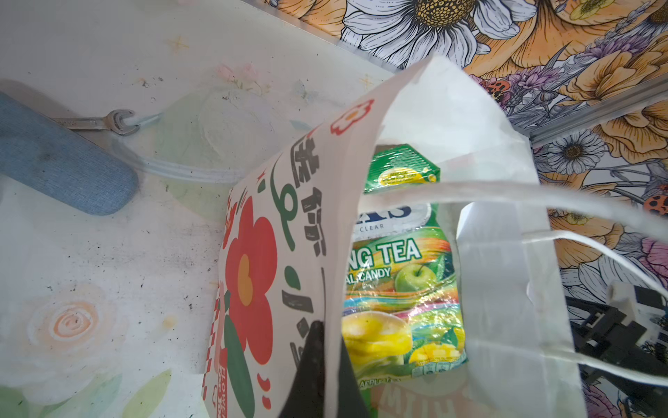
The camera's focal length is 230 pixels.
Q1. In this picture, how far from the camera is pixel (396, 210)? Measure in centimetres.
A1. 14.5

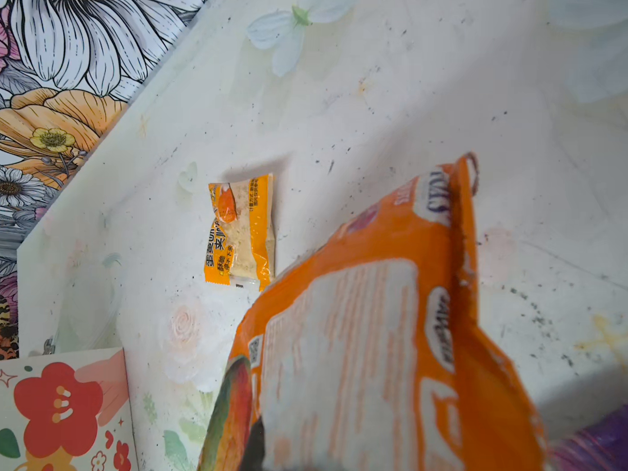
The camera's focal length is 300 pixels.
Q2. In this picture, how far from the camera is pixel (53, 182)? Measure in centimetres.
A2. 54.6

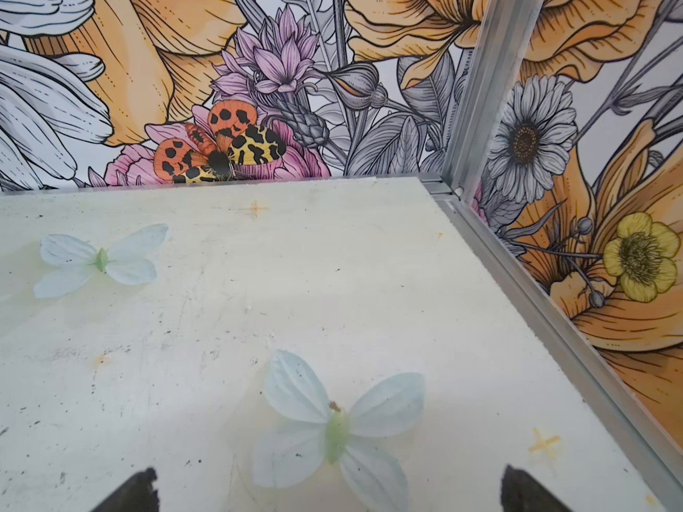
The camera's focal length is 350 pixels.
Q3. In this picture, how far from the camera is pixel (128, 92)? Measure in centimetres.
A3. 36.7

